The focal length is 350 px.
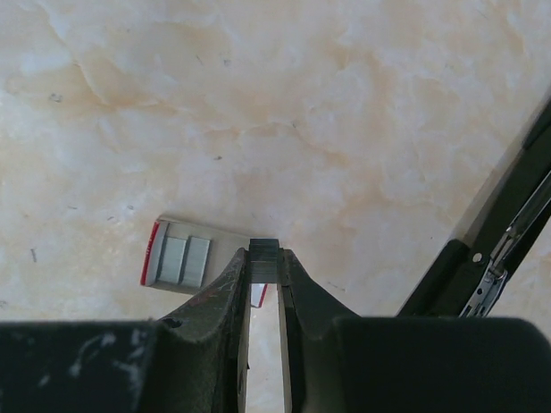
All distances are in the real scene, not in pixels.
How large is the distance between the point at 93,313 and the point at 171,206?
0.242 feet

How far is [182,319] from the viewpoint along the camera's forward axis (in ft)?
0.246

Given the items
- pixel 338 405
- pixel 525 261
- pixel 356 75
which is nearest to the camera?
pixel 338 405

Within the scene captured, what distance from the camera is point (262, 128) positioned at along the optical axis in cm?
19.6

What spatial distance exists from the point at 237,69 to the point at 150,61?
0.046 metres

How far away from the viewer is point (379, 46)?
20.1 cm

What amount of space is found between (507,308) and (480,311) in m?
0.055

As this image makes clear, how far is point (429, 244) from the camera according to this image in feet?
0.730

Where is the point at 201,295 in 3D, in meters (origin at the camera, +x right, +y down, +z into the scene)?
(-0.020, 0.024, 0.093)

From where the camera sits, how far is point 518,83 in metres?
0.219

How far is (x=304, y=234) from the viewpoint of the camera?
0.208 metres

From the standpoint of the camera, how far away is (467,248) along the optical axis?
219 millimetres

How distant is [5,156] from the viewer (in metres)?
0.176

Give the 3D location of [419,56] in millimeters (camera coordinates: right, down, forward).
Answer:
(85, -89, 206)

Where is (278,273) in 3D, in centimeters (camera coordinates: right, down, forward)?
(0.1, 2.8, 14.3)

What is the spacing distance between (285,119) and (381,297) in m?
0.126

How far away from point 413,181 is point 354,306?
86 mm

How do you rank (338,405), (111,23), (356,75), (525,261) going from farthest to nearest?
1. (525,261)
2. (356,75)
3. (111,23)
4. (338,405)

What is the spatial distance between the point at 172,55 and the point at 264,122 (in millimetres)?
59

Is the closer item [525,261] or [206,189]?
[206,189]

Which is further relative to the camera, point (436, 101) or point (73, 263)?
point (436, 101)

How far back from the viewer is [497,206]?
0.710 ft

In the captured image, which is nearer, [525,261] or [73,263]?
[73,263]
